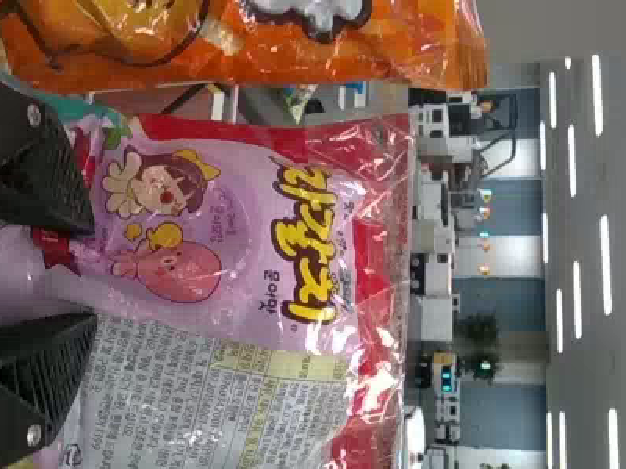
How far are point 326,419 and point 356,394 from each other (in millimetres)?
15

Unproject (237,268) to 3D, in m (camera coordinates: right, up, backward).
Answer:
(-0.023, -0.010, -0.183)

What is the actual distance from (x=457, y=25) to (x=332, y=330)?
14.7cm

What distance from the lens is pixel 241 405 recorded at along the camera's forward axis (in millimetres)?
183

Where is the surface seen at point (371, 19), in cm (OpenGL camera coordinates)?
(2.3, 8.5, -25.0)

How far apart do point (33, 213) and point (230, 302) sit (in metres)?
0.059

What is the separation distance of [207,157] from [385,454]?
12.0 centimetres

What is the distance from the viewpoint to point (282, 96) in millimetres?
1225

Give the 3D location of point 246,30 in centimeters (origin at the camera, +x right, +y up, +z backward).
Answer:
(-2.6, 7.9, -24.3)

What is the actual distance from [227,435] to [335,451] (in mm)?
43

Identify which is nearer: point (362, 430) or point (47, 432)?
point (47, 432)

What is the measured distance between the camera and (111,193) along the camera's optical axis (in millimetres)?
177

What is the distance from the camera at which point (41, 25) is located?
22.4 cm

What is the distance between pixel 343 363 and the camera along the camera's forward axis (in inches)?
7.68

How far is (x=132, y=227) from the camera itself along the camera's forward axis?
0.177 metres

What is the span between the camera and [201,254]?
0.180 metres

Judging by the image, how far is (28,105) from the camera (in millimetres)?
142

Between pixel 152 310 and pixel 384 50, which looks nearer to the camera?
pixel 152 310

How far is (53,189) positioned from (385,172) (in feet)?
0.398

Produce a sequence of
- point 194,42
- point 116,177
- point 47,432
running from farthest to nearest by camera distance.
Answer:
point 194,42 → point 116,177 → point 47,432

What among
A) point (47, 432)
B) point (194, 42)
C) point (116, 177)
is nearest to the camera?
point (47, 432)

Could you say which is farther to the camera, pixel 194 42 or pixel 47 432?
pixel 194 42

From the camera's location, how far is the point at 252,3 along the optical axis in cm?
23.9
